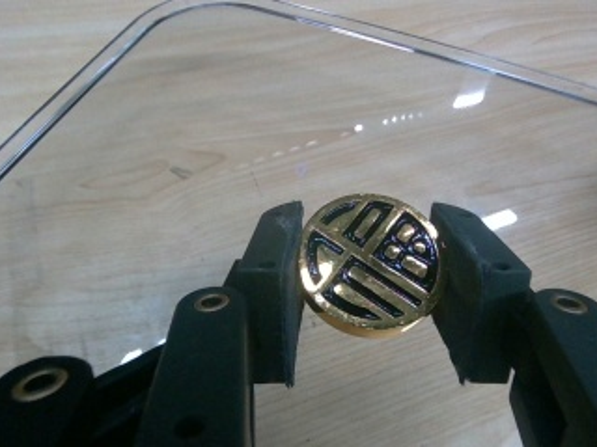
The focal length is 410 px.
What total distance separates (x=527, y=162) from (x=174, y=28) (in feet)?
0.719

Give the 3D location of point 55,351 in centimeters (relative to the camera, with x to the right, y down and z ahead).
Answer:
(-8.3, 4.4, 14.4)

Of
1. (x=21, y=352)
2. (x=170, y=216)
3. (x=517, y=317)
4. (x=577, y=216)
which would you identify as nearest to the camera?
(x=517, y=317)

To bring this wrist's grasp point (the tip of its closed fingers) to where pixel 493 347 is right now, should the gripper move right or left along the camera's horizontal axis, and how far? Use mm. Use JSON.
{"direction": "right", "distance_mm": 19}

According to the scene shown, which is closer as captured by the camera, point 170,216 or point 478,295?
point 478,295

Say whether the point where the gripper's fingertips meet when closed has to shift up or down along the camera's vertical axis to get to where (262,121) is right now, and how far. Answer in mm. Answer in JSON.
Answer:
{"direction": "up", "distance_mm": 60}

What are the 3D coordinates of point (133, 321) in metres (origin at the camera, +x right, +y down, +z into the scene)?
(-0.060, 0.036, 0.151)

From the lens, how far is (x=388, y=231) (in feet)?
0.303

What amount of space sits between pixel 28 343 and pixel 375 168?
159 mm

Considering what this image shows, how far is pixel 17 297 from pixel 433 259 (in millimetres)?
147

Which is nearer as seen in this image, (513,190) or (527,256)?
(527,256)

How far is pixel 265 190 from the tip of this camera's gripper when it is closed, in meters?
0.085

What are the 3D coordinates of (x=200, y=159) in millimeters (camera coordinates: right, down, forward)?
(-46, -30, 195)

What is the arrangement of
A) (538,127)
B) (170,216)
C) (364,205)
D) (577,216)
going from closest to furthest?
1. (364,205)
2. (170,216)
3. (577,216)
4. (538,127)

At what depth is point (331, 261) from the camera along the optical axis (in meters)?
0.090

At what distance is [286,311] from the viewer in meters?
0.078

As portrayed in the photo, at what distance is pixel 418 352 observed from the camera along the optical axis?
152mm

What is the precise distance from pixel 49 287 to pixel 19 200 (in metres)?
0.045

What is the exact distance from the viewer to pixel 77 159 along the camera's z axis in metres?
0.189

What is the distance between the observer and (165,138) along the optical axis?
0.656ft

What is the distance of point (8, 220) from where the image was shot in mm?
170

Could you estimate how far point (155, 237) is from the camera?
0.560ft

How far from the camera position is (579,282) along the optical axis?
175 mm

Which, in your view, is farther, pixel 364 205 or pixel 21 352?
pixel 21 352

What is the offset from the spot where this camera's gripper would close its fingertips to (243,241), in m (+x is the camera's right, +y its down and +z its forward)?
(-0.041, 0.000, 0.060)

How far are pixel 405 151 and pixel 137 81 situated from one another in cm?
14.7

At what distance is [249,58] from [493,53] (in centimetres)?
16.8
